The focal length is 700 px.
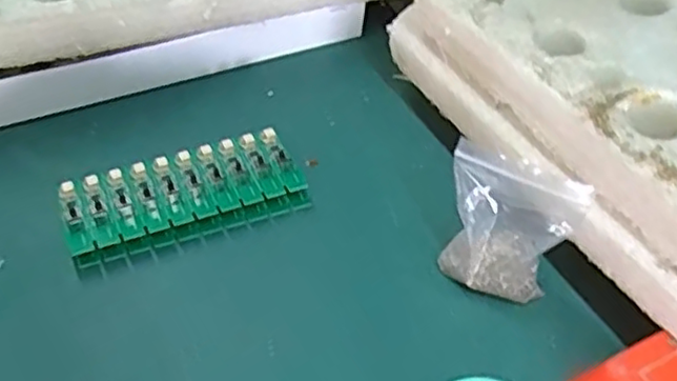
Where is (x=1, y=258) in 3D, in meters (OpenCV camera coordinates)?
(-0.192, 0.039, 0.397)

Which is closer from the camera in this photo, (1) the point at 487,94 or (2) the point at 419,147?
(1) the point at 487,94

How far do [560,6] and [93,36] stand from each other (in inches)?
11.26

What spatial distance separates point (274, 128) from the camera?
0.458m

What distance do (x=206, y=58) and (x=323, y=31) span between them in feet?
0.297

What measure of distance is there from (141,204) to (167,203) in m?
0.015

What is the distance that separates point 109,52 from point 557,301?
0.317 meters

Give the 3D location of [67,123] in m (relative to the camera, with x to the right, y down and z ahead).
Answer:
(-0.184, -0.045, 0.474)

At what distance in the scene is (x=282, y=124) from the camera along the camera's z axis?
1.546ft

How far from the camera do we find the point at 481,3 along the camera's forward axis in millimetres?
401

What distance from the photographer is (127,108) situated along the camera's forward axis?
0.485 metres

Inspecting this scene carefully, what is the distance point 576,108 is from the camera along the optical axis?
0.341 metres

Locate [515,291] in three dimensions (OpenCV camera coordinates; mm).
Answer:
(97, 55, 381)

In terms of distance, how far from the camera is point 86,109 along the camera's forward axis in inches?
18.87

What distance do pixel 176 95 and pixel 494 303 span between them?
0.261 meters

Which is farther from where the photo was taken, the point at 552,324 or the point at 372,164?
the point at 372,164

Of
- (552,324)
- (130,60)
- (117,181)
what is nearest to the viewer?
(552,324)

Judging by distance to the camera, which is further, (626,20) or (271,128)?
(271,128)

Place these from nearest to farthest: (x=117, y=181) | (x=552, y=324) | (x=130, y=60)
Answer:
(x=552, y=324) < (x=117, y=181) < (x=130, y=60)

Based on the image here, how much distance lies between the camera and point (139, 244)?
0.401m

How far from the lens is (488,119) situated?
0.402 metres

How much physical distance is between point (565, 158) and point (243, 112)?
21.7cm

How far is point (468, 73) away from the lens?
41.0 centimetres
